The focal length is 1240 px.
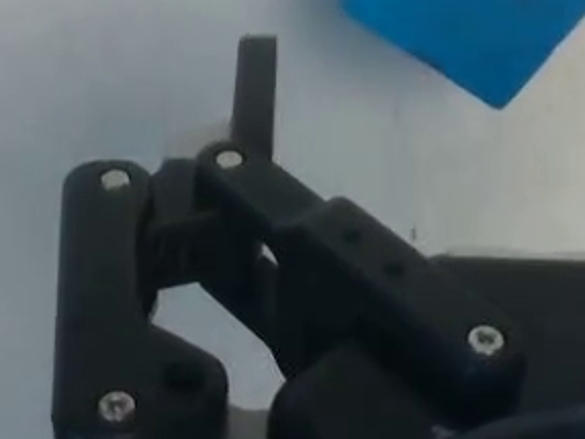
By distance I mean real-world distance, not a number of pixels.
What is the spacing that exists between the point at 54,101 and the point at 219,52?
50mm

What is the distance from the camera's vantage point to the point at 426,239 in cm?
38.2

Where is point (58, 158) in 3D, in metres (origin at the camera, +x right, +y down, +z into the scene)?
(-0.069, -0.018, 0.366)

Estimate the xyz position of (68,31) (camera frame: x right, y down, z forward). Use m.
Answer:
(-0.062, -0.052, 0.346)

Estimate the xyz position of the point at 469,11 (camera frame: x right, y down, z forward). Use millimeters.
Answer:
(41, -48, 288)

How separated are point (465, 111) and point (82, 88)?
11.0cm

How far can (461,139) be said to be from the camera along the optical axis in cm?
36.4

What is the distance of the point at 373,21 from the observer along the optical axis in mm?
290

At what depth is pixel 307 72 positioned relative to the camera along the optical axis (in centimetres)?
35.3

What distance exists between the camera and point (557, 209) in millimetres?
377

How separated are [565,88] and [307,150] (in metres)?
0.076

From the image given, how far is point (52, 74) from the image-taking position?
1.155 ft

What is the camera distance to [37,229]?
379 mm

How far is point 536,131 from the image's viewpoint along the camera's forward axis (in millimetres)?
364

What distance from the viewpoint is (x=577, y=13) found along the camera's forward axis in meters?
0.289
